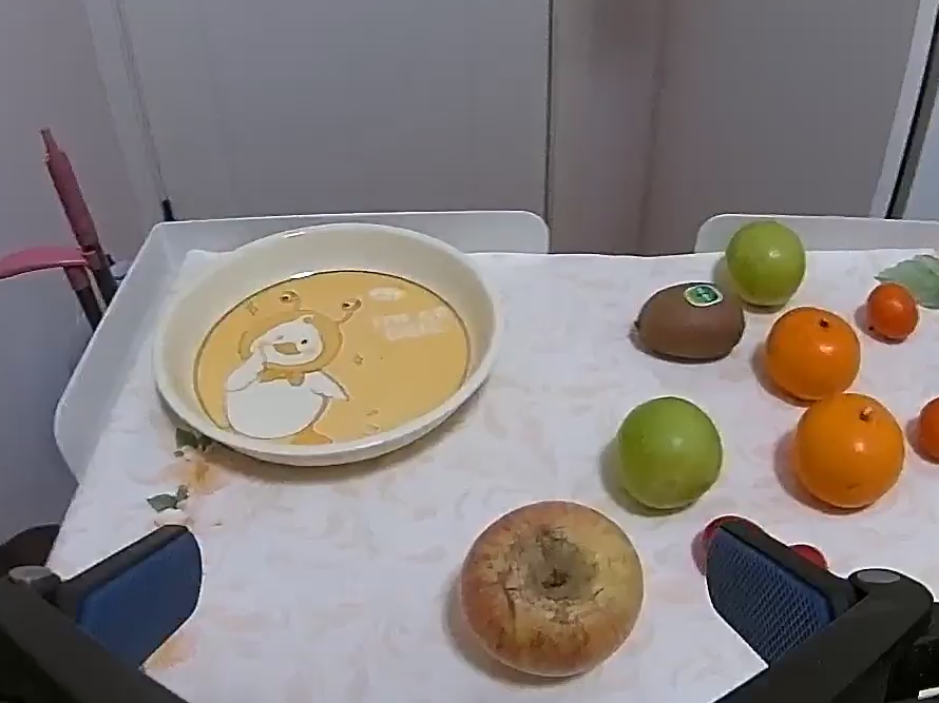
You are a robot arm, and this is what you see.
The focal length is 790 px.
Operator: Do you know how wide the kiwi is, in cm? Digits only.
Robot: 4.6
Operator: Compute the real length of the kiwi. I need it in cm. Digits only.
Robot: 6.5
